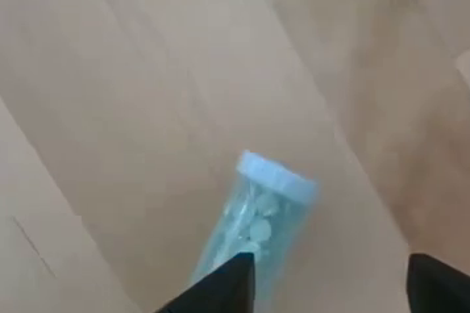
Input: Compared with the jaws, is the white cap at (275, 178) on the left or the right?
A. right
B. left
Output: B.
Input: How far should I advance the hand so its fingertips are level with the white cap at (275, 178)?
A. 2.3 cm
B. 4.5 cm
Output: A.
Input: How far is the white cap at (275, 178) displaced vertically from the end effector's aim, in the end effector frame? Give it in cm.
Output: Up: 1.8 cm
